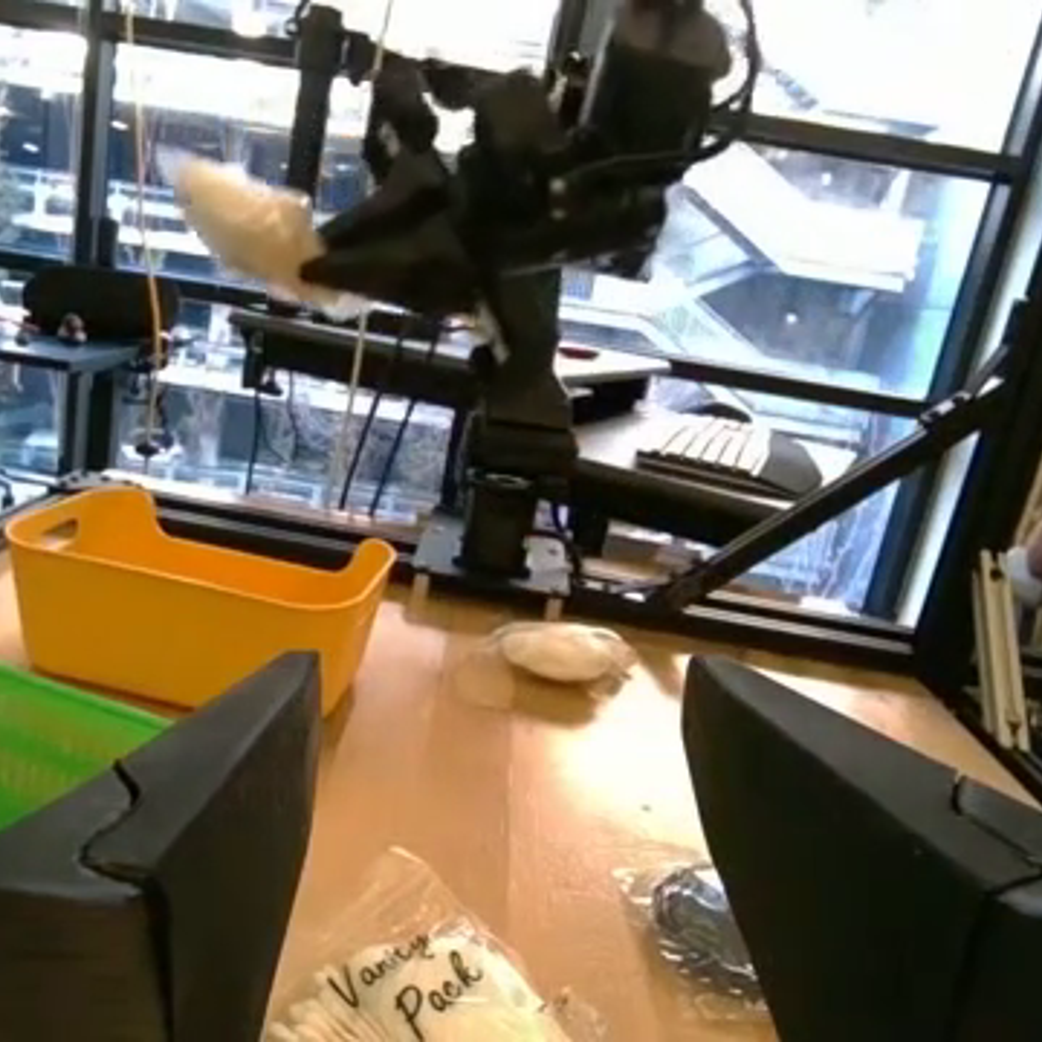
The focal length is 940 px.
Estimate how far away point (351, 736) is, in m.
0.509
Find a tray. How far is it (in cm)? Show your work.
Position in the image: (204, 591)
Endpoints: (14, 566), (367, 645)
Span in the image = sqrt((367 - 14)^2 + (645 - 566)^2) = 362 px
Real span: about 19.2 cm
Distance from the camera = focal length * real span / span in the image = 940 * 19.2 / 362 = 49.9 cm
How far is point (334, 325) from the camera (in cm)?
127.2
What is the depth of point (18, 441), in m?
3.387
